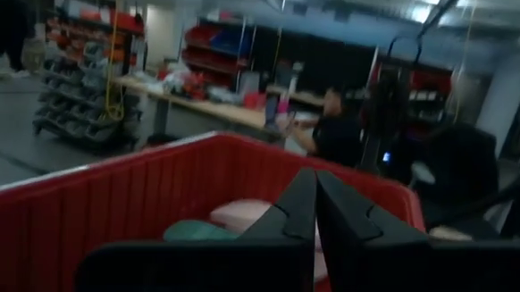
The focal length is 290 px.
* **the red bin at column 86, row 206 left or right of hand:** left
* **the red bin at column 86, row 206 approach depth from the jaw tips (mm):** 218
